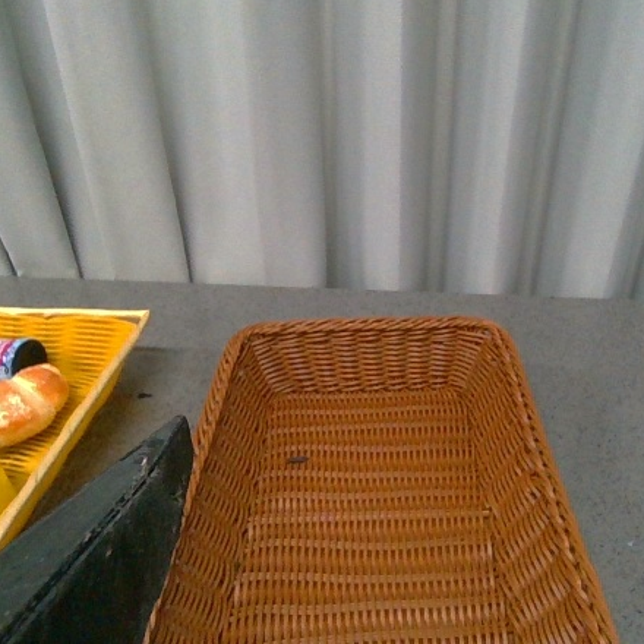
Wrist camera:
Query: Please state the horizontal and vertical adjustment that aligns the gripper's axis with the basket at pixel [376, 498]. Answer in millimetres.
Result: Left: 6 mm, down: 263 mm.
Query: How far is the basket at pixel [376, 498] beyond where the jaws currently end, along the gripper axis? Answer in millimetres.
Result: 214 mm.
